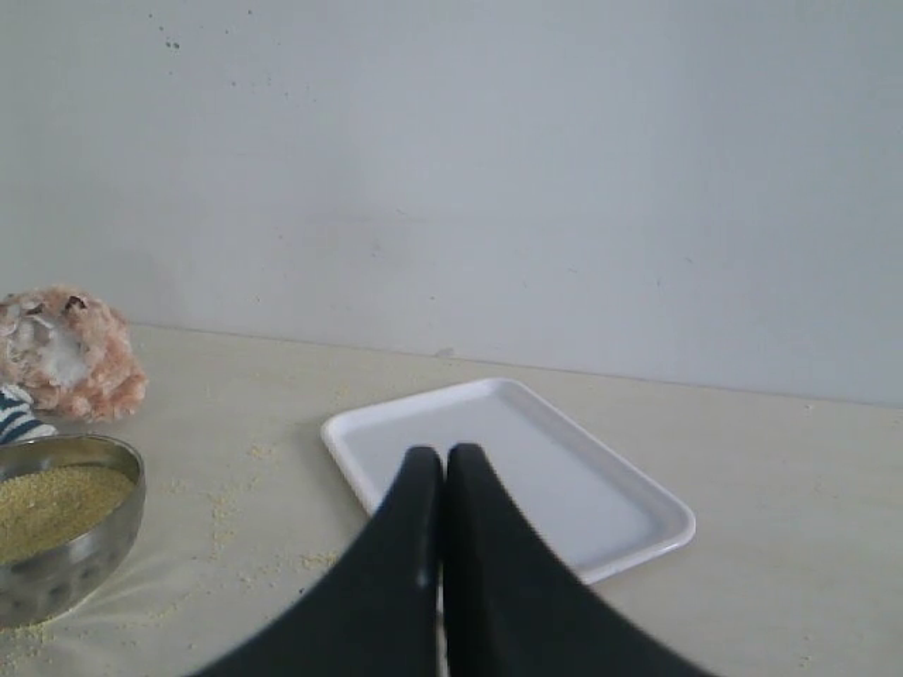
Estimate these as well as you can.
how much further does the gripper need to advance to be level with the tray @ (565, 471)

355 millimetres

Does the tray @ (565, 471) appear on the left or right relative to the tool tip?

Right

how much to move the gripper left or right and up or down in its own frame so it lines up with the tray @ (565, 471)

Right 94 millimetres; down 231 millimetres

